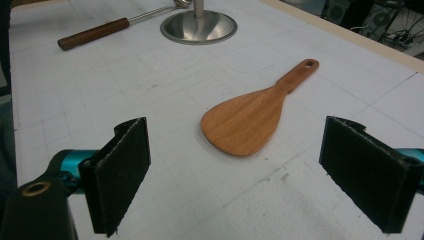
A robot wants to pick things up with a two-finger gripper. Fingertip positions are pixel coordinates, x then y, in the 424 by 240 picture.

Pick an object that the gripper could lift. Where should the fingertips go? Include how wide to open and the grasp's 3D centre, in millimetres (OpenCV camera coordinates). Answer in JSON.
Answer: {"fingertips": [[230, 93], [290, 131]], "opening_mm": 89, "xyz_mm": [55, -10, 261]}

